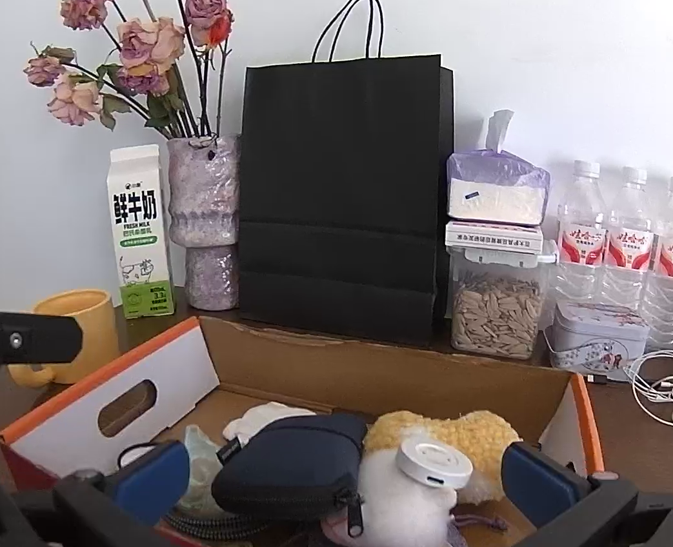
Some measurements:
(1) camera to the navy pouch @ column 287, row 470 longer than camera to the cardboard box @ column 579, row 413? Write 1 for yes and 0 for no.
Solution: 0
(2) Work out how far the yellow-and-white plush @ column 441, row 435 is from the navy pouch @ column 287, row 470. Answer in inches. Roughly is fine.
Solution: ~4 in.
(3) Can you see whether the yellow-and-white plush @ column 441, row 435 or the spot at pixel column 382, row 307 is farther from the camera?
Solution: The spot at pixel column 382, row 307.
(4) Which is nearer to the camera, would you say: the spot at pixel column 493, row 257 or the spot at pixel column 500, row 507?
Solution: The spot at pixel column 500, row 507.
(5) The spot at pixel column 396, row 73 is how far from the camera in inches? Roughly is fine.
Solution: ~19 in.
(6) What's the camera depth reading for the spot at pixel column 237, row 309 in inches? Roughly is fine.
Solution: ~26 in.
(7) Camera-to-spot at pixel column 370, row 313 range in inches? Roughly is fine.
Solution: ~22 in.
